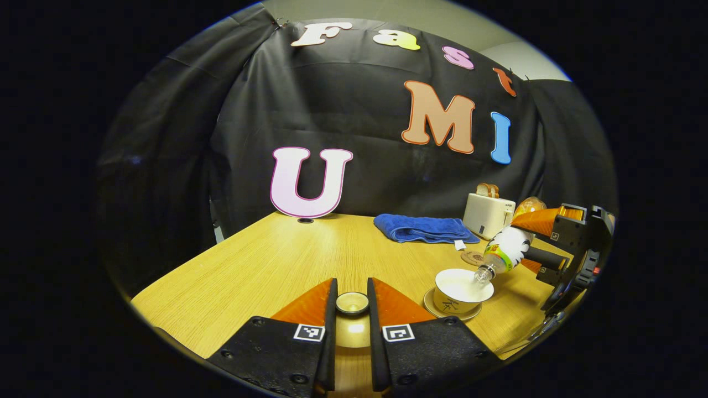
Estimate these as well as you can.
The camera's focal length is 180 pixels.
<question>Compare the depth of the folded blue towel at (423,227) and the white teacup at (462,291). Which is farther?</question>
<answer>The folded blue towel is farther.</answer>
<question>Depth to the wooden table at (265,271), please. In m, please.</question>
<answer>It's about 0.254m away.</answer>
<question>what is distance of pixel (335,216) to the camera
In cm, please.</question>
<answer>Looks like 68.0cm.</answer>
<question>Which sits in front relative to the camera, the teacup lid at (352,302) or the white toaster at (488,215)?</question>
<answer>The teacup lid.</answer>
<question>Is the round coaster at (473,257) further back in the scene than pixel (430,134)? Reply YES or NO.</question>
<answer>NO</answer>
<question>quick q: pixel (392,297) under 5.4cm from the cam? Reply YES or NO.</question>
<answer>NO</answer>
